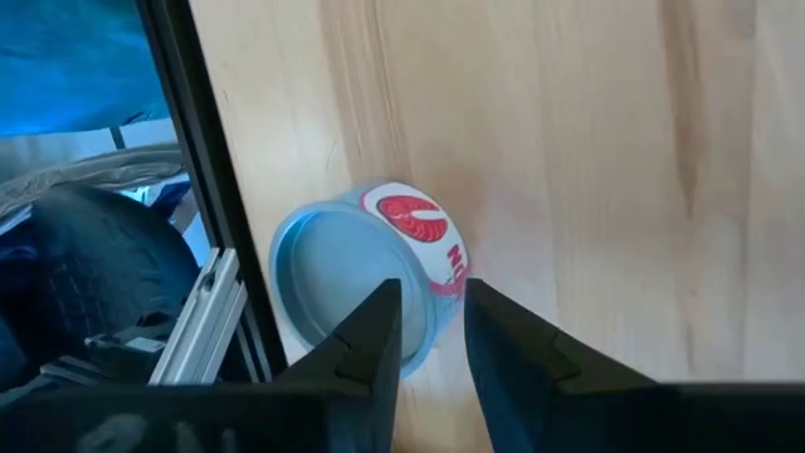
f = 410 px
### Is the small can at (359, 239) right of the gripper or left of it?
left

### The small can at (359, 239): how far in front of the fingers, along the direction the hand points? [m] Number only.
0.025

